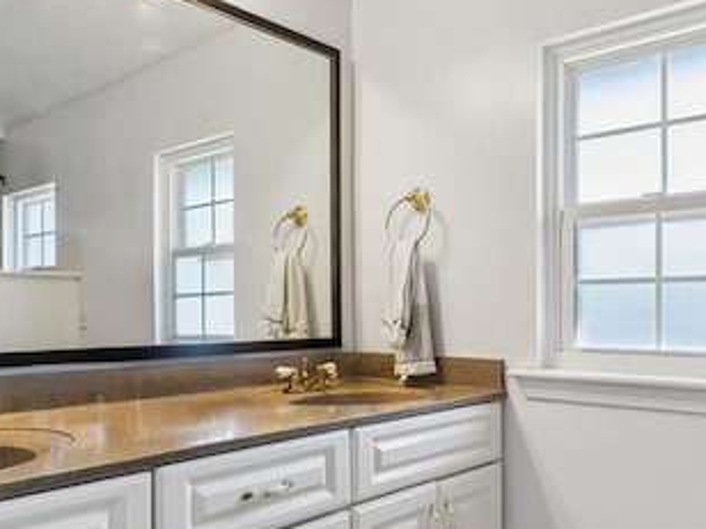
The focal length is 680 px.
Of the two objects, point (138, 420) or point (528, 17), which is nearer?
point (138, 420)

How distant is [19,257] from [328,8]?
139 cm

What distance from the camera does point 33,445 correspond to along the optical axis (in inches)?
49.8

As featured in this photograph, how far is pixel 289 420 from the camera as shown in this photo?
1499mm

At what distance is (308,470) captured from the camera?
4.66 feet

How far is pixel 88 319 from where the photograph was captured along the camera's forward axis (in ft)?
5.76

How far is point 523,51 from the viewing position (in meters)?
2.06

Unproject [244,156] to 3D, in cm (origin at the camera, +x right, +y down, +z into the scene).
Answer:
(-34, -33, 216)

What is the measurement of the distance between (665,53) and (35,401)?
1869 millimetres

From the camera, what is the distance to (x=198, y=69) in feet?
6.66

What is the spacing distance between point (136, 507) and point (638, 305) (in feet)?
4.66

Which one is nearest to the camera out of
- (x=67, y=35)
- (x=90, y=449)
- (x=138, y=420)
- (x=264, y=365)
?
(x=90, y=449)

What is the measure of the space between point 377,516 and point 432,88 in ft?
4.50

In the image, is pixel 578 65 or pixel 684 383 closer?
pixel 684 383

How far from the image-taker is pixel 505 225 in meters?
2.06

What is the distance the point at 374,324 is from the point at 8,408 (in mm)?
1223

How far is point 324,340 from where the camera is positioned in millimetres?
2341

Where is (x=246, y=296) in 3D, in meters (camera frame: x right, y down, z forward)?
(-0.34, 0.11, 2.14)

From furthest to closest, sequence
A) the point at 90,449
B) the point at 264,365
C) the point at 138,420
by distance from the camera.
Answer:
1. the point at 264,365
2. the point at 138,420
3. the point at 90,449

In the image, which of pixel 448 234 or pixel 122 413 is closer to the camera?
pixel 122 413

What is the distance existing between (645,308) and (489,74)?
839 millimetres

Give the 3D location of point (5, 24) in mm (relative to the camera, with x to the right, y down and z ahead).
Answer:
(-822, -563, 1639)

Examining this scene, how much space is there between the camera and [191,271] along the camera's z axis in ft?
6.57
